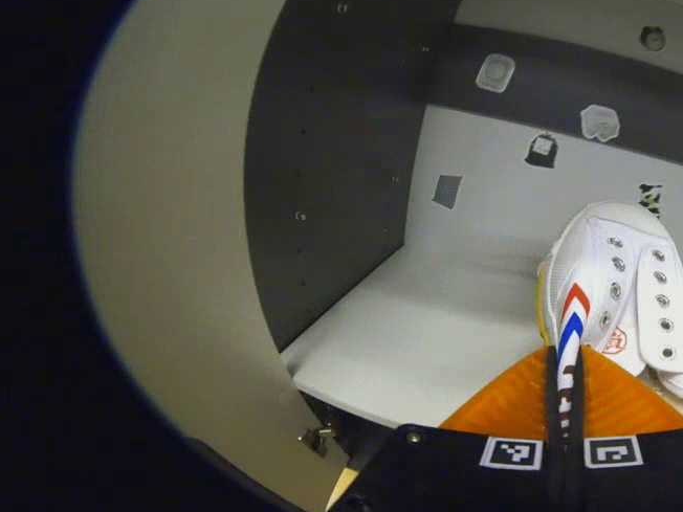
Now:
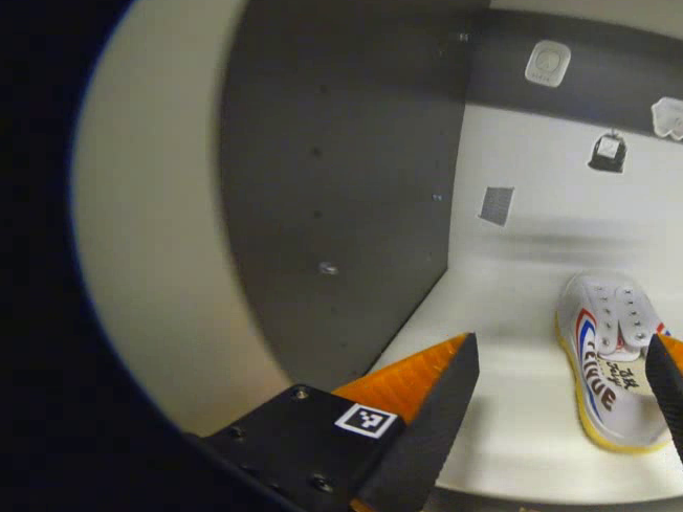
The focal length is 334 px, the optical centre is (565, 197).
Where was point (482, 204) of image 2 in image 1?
[435, 189]
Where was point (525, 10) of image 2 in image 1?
[481, 26]
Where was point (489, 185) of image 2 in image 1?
[441, 174]
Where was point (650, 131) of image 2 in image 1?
[578, 133]
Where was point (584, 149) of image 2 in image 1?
[521, 146]
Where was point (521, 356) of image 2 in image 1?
[449, 316]
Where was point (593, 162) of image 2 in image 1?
[529, 158]
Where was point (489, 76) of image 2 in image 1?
[446, 82]
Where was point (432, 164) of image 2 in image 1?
[393, 152]
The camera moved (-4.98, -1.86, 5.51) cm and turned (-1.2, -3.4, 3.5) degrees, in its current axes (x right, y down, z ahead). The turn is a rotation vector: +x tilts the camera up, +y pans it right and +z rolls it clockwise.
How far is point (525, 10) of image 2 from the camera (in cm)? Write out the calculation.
Same point in image 1: (481, 26)
Lens distortion: too large to triangulate
Estimated depth ≈ 27.8 cm
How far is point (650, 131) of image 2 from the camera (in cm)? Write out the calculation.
Same point in image 1: (578, 133)
Lens distortion: too large to triangulate
Estimated depth ≈ 31.7 cm
